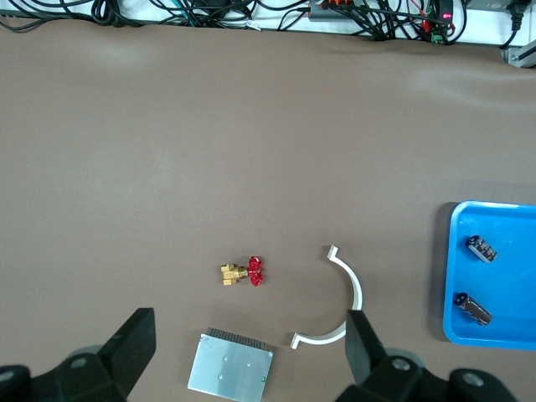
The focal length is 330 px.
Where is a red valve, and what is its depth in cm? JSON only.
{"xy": [255, 268], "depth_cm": 56.0}
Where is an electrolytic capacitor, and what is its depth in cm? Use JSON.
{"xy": [464, 301], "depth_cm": 58.7}
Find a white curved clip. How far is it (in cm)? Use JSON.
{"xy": [298, 339], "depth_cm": 57.8}
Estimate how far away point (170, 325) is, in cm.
59.6
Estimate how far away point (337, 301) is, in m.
0.606
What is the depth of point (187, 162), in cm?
60.4
